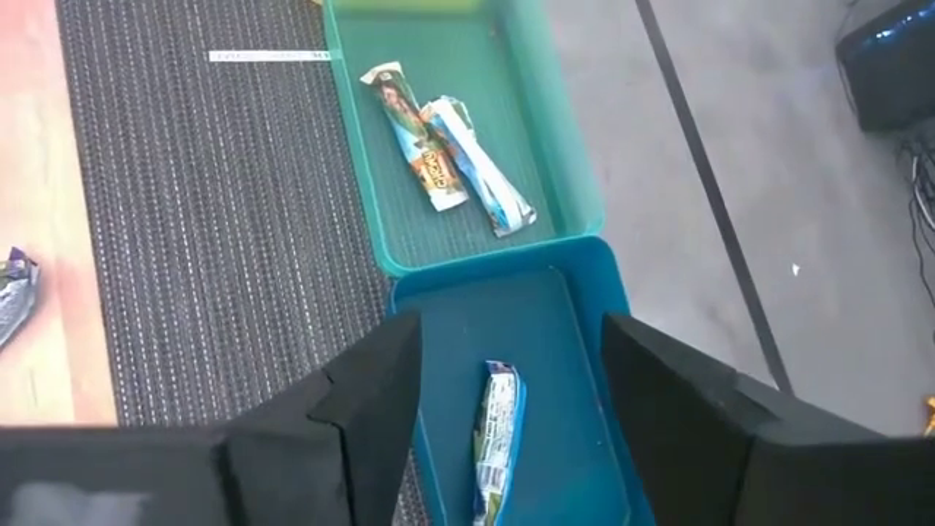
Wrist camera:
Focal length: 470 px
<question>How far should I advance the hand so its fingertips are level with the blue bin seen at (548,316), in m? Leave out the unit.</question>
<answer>0.281</answer>
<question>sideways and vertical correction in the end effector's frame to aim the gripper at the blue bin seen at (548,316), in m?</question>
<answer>right by 0.061 / down by 0.137</answer>
